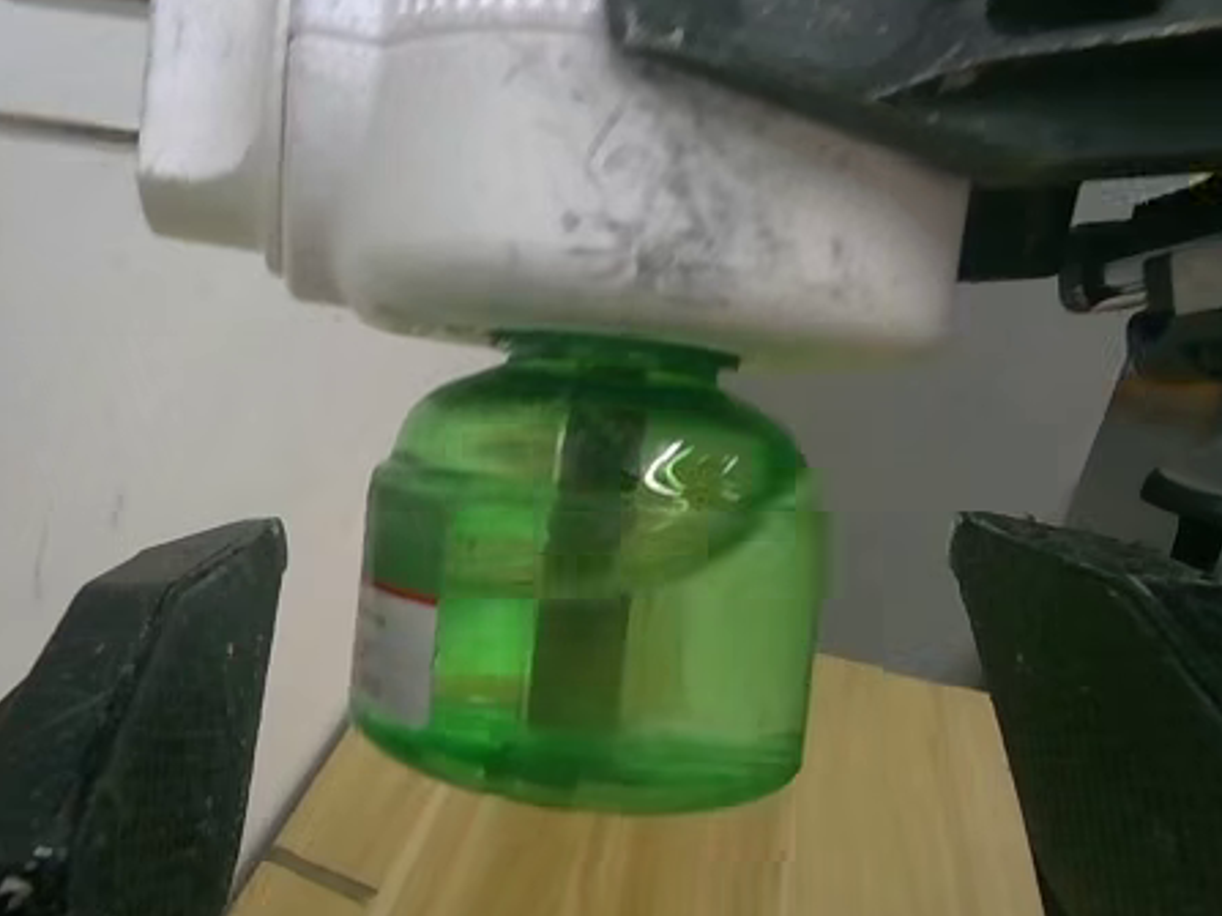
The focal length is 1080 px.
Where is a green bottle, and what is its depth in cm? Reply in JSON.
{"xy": [597, 537], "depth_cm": 8.4}
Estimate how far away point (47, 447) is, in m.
0.249
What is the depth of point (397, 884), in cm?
39.9
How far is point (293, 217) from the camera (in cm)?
7.8
